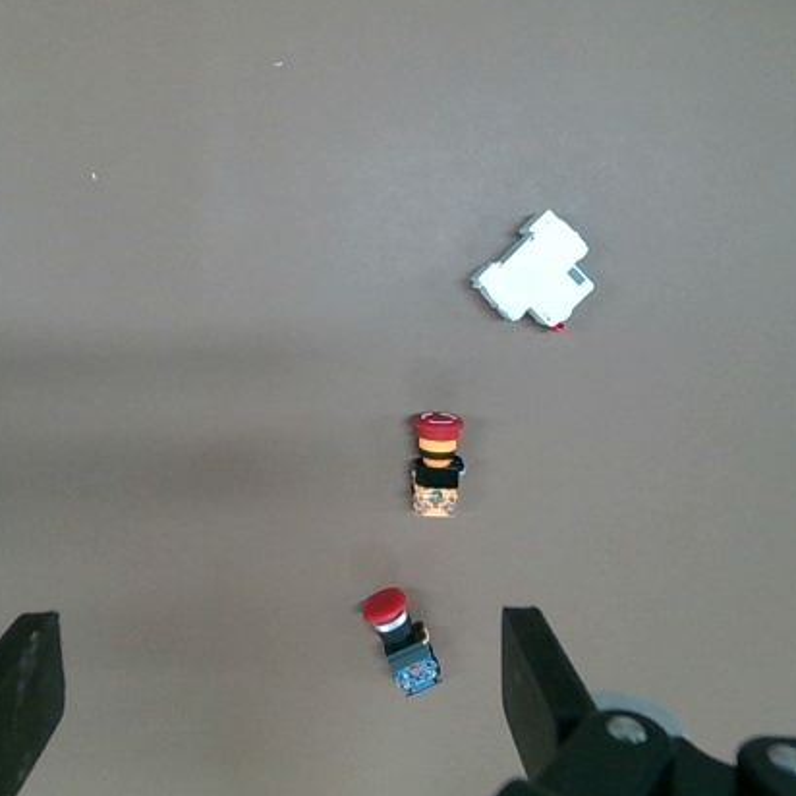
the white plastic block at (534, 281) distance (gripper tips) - 44 centimetres
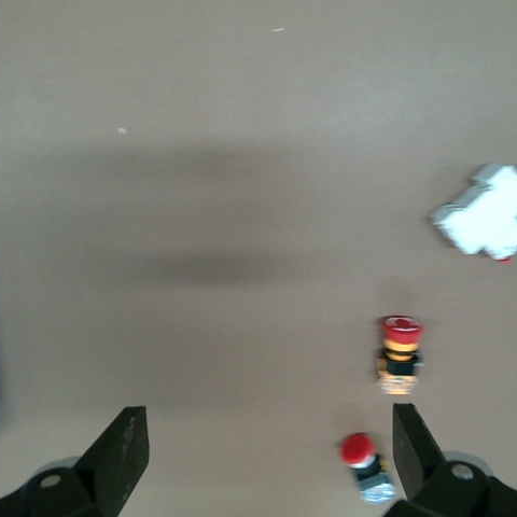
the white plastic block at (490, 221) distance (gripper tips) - 30 centimetres
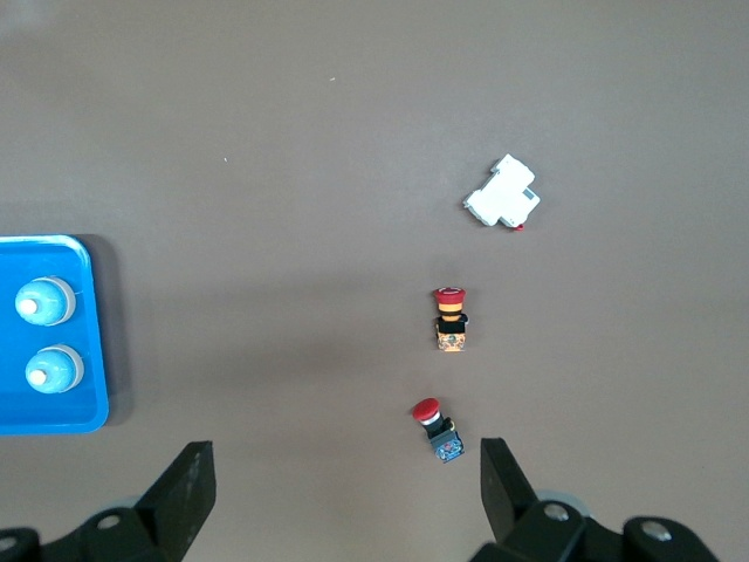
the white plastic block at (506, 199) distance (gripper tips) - 44 centimetres
